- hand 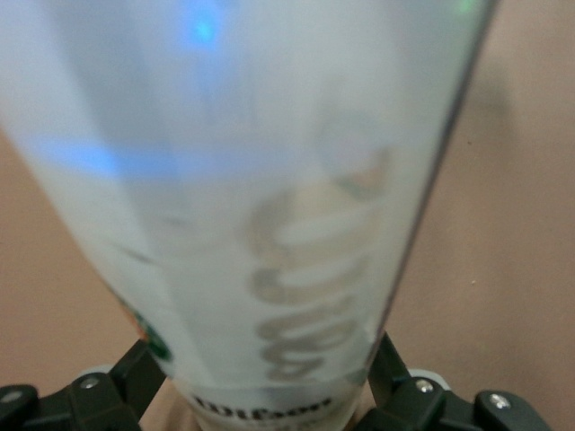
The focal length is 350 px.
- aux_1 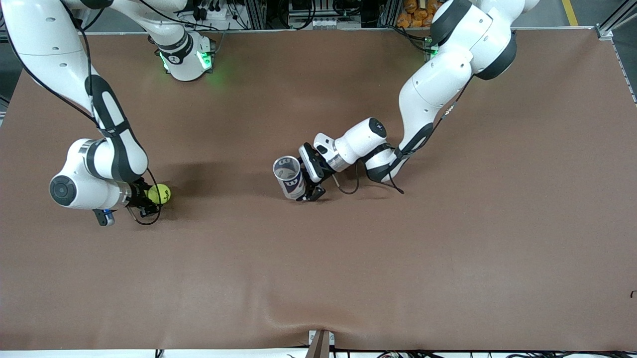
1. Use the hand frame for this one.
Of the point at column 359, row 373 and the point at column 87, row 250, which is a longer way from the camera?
Of the point at column 359, row 373 and the point at column 87, row 250, the camera is farther from the point at column 87, row 250.
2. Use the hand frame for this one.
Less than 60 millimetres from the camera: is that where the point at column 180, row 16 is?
No
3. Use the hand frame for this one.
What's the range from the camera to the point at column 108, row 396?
The point at column 108, row 396 sits 99 millimetres from the camera.
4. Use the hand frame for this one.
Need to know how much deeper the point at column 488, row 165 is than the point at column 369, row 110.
Relative to the camera, the point at column 488, row 165 is deeper than the point at column 369, row 110 by 86 millimetres.
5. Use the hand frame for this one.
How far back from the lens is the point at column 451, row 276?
The camera sees the point at column 451, row 276 at a depth of 212 millimetres.
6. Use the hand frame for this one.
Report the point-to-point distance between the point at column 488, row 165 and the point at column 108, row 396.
The actual distance between the point at column 488, row 165 and the point at column 108, row 396 is close to 303 millimetres.
